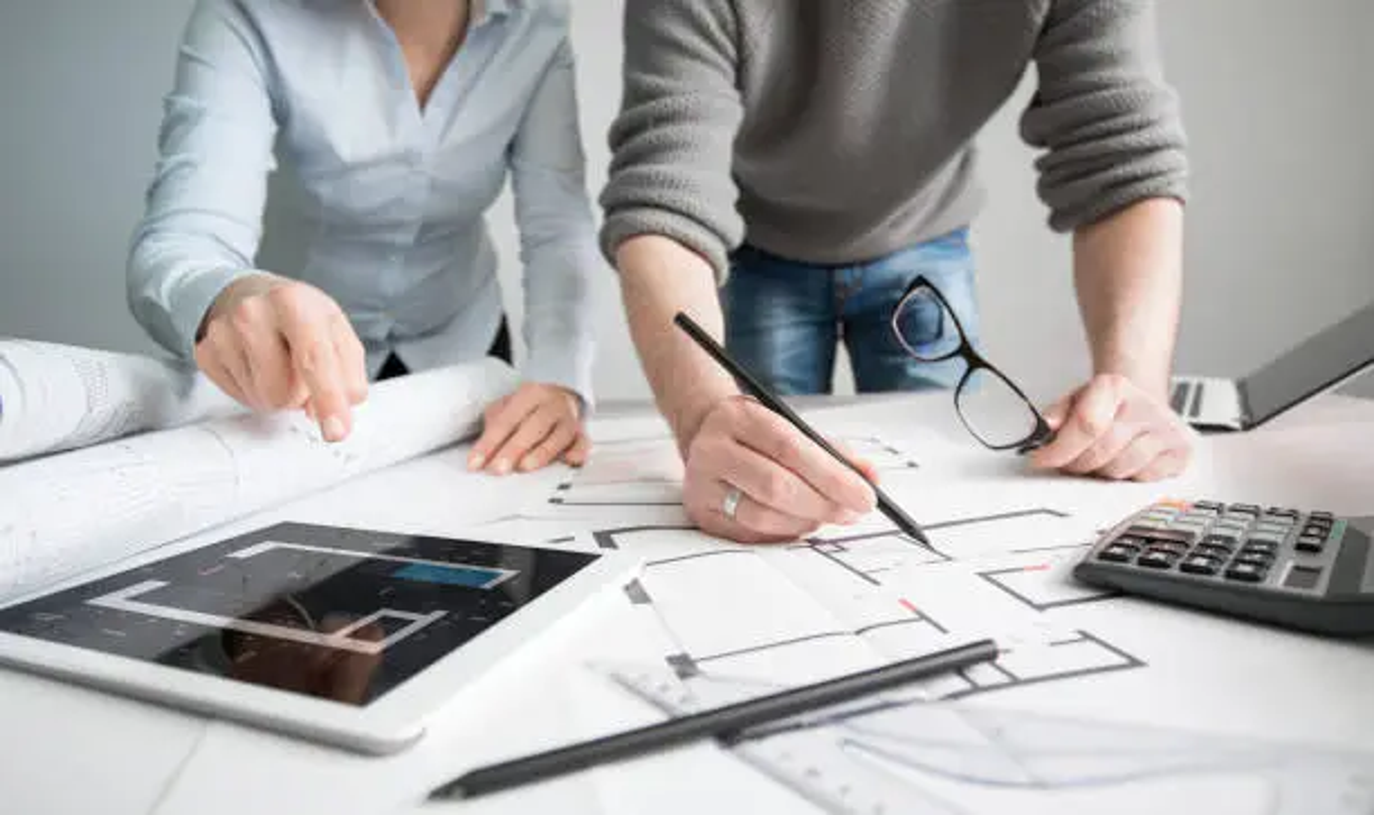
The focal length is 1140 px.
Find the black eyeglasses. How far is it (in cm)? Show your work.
Location: (979, 378)
Opposite edges: (903, 295), (1031, 450)
Size in pixels = sqrt((1031 - 903)^2 + (450 - 295)^2) = 201 px
Real size ≈ 11.9 cm
Distance = focal length * real size / size in pixels = 1140 * 11.9 / 201 = 67.5 cm
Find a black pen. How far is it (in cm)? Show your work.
Location: (712, 721)
Opposite edges: (429, 793), (995, 649)
Size in pixels = sqrt((995 - 429)^2 + (793 - 649)^2) = 584 px
Real size ≈ 16.6 cm
Distance = focal length * real size / size in pixels = 1140 * 16.6 / 584 = 32.4 cm
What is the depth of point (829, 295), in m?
0.902
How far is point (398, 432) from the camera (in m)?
0.613
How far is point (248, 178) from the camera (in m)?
0.677
